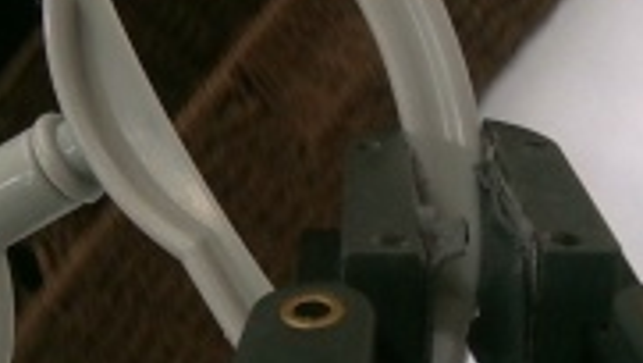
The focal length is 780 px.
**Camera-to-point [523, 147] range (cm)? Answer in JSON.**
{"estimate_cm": 9.0}

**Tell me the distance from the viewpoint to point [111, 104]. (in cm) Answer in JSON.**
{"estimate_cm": 9.1}

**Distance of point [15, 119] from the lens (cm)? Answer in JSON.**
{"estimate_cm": 50.4}

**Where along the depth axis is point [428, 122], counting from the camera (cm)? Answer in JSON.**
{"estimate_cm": 9.1}

